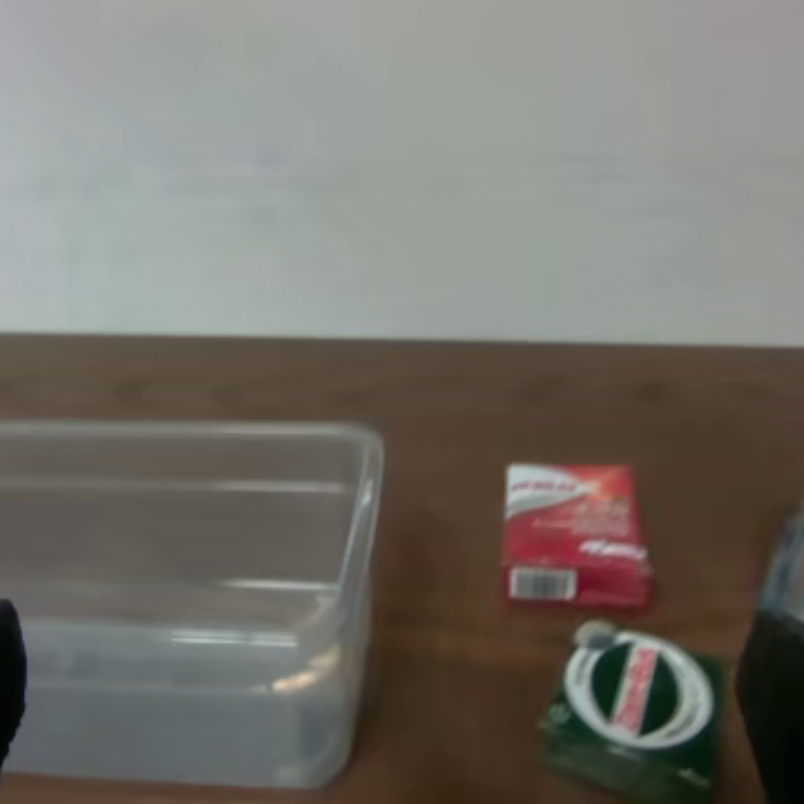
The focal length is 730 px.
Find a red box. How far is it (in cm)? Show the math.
Location: (577, 557)
Edge pixels: (505, 536), (639, 536)
Apparent span = 639 - 505 = 134 px
Actual span ~ 6.5 cm
Depth = focal length * actual span / apparent span = 730 * 6.5 / 134 = 35.4 cm
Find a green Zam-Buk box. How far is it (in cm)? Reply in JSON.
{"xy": [633, 715], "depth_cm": 28.1}
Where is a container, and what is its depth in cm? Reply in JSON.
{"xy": [170, 537], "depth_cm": 38.6}
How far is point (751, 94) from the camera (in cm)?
49.9
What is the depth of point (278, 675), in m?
0.253
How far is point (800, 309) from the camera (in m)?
0.568
